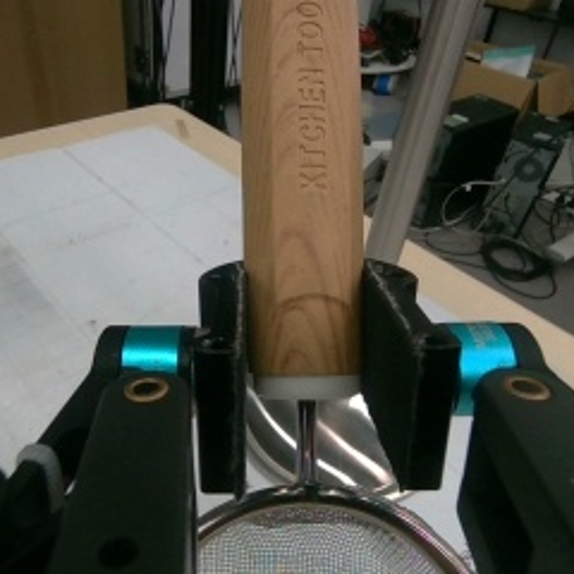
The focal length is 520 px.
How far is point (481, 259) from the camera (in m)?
1.65
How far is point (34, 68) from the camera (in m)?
1.77
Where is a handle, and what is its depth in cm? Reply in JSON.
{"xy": [302, 75], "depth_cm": 9.8}
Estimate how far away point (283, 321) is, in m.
0.10
